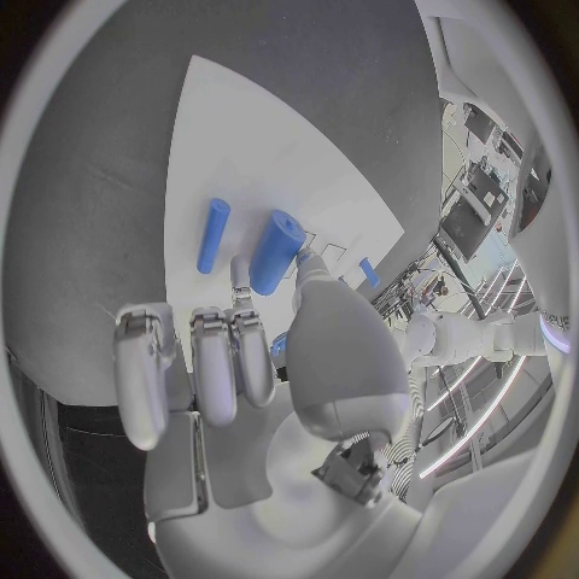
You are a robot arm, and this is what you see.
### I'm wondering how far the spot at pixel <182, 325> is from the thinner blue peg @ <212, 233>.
I'd say 12.6 cm.

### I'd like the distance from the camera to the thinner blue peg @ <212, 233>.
Estimated at 10.5 cm.

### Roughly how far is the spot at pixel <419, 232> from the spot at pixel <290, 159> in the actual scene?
My estimate is 42.9 cm.

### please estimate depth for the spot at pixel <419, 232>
Around 33.9 cm.

